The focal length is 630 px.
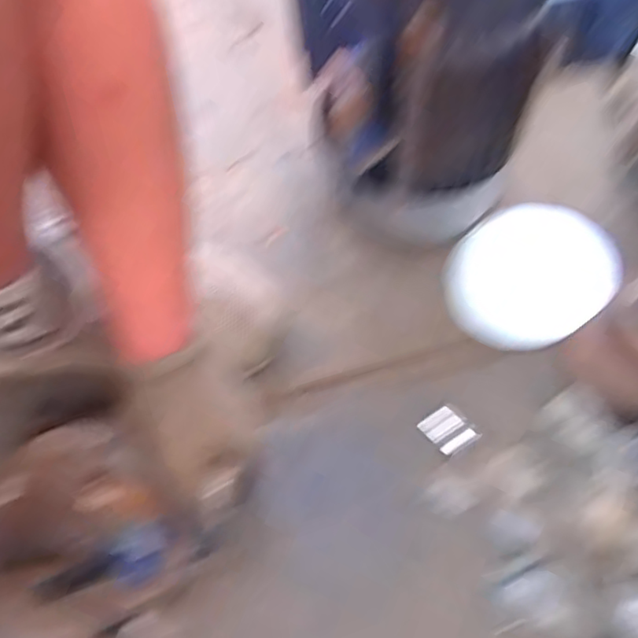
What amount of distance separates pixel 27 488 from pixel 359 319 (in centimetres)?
29.9

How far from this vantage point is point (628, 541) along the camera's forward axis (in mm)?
444

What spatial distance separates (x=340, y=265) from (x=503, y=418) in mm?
203

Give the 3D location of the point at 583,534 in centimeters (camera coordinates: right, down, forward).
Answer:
(19.5, 15.9, 46.3)

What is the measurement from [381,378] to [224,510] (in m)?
0.177

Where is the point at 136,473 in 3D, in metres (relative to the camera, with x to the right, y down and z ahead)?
(-0.127, 0.107, 0.441)

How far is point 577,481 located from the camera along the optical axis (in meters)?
0.479

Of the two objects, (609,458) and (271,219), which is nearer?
(609,458)

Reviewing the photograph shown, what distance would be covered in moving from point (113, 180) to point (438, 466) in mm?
334

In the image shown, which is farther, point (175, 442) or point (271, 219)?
point (271, 219)

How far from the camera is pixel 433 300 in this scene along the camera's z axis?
57.0 centimetres

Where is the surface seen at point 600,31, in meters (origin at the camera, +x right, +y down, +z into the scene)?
(0.192, -0.197, 0.427)

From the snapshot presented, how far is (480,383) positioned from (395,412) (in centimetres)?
7.7

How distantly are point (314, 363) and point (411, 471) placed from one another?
0.403 ft

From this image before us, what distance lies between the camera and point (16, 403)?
54.6 cm

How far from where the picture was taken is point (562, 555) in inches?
18.36

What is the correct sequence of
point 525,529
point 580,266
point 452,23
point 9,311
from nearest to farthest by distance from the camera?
1. point 452,23
2. point 9,311
3. point 525,529
4. point 580,266

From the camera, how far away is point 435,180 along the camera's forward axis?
0.483m

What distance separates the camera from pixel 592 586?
1.480ft

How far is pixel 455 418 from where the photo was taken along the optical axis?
0.521 meters

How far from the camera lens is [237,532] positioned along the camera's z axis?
471 millimetres

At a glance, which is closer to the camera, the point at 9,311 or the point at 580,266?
the point at 9,311

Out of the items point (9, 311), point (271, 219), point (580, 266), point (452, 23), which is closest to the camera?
point (452, 23)
